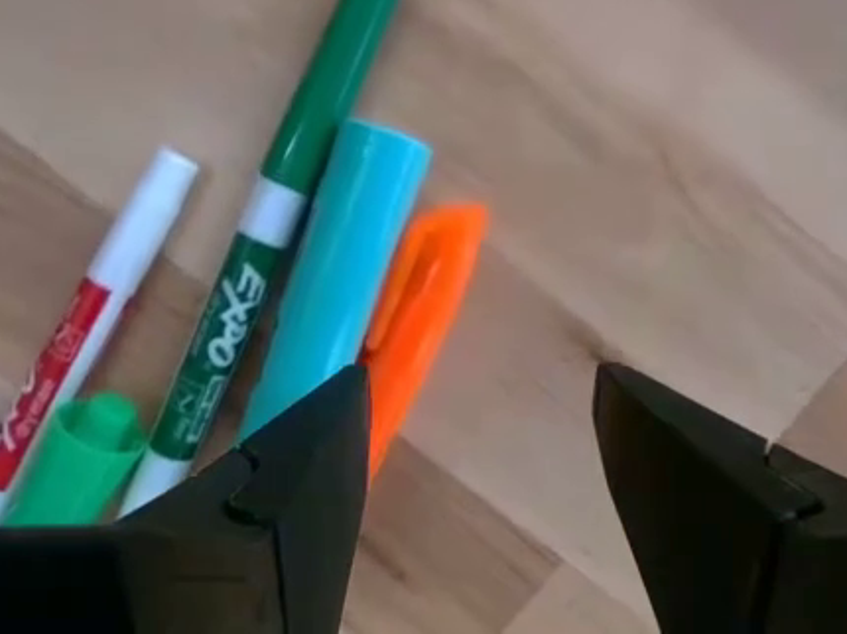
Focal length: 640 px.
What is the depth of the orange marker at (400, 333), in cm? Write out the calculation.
True span ≈ 1.4 cm
Edges: (374, 323), (439, 349)
Apparent span = √((439 − 374)² + (349 − 323)²) = 70 px
Depth = focal length × true span / apparent span = 640 × 1.4 / 70 = 12.8 cm
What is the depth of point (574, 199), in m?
0.132
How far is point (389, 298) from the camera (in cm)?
12.5
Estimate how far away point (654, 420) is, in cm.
8.2
